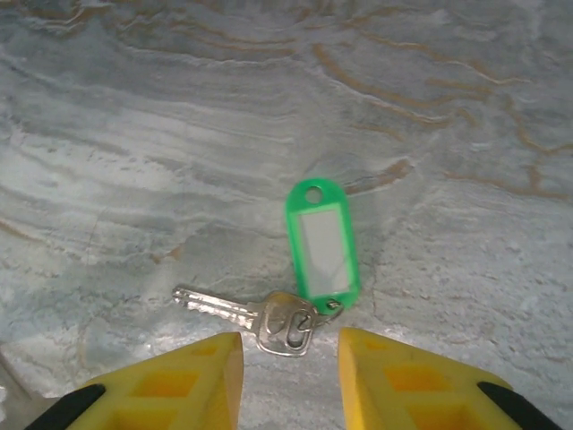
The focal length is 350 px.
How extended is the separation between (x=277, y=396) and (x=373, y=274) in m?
0.059

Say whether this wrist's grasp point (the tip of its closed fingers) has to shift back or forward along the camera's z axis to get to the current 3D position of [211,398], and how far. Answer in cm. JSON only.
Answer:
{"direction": "back", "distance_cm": 3.1}

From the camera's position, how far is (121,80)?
4.79 inches

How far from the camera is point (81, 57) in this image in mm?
121

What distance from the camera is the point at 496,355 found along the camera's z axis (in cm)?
12.6

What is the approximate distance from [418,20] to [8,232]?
0.541 ft

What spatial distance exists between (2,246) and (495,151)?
0.182 metres

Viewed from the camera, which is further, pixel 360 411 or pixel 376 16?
pixel 376 16

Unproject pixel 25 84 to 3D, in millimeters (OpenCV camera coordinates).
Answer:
(-93, -47, 123)

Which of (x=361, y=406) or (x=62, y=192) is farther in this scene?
(x=62, y=192)

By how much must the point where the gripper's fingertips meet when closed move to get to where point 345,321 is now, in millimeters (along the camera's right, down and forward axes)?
(20, 3, 34)

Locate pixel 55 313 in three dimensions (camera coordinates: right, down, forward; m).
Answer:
(-0.089, 0.038, 0.132)

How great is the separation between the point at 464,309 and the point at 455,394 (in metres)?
0.073

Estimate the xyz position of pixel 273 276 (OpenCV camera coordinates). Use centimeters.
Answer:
(-0.5, 2.2, 12.7)

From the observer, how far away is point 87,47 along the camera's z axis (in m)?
0.121

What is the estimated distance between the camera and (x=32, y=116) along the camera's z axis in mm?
124

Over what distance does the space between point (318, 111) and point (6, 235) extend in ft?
0.407

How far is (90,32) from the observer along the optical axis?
0.395ft

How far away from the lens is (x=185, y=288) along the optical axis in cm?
12.9

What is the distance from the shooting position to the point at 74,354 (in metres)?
0.134

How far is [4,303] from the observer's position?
0.436 feet

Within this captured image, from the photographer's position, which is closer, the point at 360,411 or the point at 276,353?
the point at 360,411

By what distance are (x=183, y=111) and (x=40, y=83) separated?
0.172ft

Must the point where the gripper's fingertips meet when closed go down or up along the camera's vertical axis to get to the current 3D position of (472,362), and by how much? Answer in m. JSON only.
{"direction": "down", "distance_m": 0.018}

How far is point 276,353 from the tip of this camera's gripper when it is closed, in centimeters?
3.9
